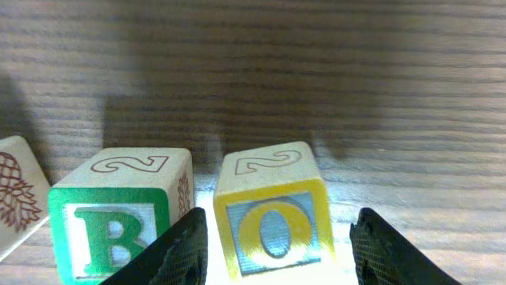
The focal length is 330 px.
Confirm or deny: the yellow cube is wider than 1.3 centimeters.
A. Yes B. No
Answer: A
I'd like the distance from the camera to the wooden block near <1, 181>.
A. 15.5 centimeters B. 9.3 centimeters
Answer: B
